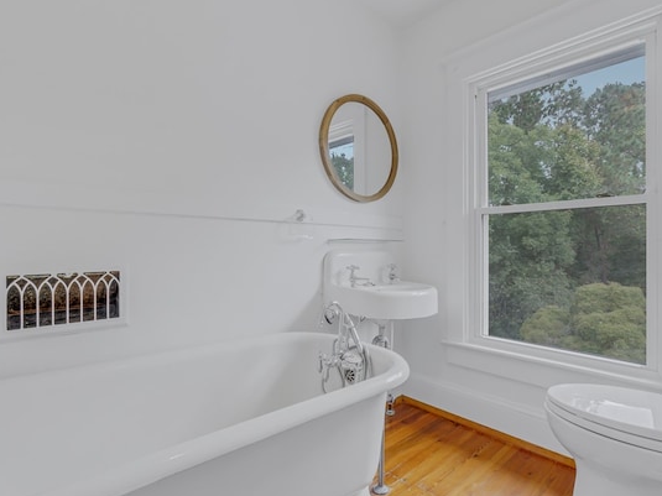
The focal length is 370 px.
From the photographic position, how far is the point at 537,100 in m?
1.92

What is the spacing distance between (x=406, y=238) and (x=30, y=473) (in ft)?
6.74

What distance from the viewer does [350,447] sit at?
3.64 feet

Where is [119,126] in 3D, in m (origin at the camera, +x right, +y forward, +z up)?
(-0.80, 1.46, 0.46)

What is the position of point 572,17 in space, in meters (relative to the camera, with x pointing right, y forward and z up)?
(1.14, 1.69, 1.09)

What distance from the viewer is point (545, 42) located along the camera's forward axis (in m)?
1.78

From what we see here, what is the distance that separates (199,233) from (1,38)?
2.83ft

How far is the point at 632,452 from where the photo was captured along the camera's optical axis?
923mm

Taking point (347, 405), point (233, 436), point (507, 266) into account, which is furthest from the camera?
point (507, 266)

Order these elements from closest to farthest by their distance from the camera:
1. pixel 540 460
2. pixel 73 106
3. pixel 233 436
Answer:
pixel 233 436 → pixel 73 106 → pixel 540 460

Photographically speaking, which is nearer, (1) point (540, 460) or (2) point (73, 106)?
(2) point (73, 106)

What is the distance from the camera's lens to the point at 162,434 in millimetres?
1363

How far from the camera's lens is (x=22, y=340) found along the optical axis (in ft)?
4.18

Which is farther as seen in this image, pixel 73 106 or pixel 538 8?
pixel 538 8

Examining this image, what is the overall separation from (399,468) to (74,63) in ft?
6.77

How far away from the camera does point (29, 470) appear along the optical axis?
1116 mm

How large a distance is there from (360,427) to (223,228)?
1036 millimetres

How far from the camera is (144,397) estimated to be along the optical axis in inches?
52.8

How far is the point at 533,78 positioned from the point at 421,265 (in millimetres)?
1220

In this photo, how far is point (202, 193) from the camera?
5.40ft

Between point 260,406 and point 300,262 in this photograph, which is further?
point 300,262

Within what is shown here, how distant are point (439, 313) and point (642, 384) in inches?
39.9

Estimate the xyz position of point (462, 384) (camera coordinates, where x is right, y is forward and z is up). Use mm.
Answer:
(768, 2108, -793)
